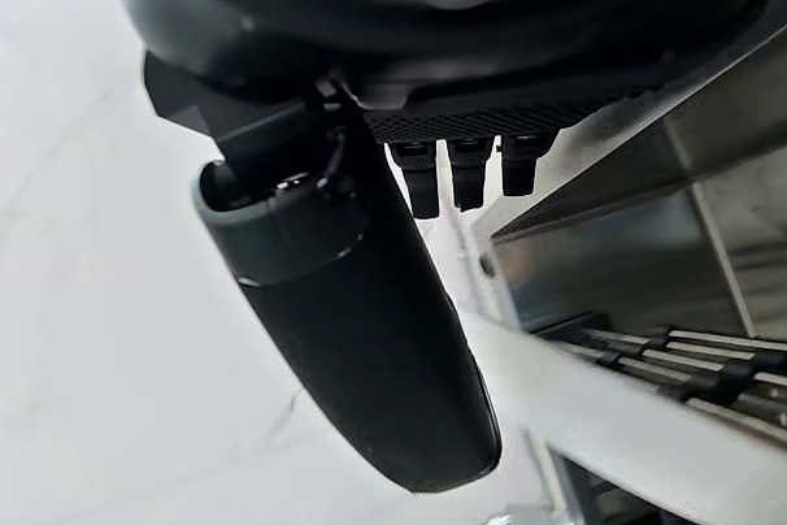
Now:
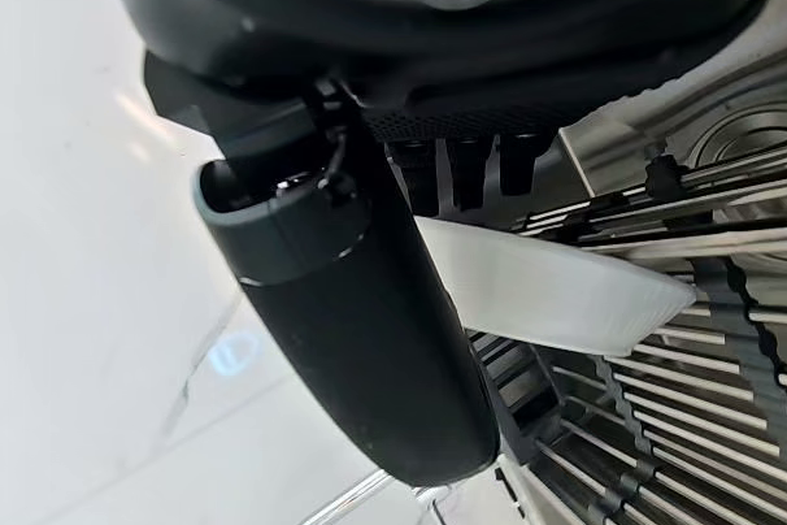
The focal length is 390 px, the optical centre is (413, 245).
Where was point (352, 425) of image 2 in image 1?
on the gripper
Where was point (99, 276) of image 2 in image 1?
hidden
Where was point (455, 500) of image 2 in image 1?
out of view
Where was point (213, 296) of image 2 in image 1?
hidden
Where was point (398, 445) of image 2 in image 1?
on the gripper
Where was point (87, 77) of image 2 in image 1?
hidden
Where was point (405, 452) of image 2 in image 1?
on the gripper
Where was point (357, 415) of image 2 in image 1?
on the gripper
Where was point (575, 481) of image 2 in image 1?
out of view
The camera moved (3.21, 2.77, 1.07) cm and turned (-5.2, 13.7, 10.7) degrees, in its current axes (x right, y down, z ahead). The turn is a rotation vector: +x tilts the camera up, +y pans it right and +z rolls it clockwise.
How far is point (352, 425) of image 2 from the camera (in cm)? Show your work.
Same point in image 1: it moves with the camera, so can't triangulate
Estimated depth ≈ 6.9 cm
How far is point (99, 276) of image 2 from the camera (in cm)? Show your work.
Same point in image 1: hidden, so can't triangulate
Estimated depth ≈ 42.7 cm
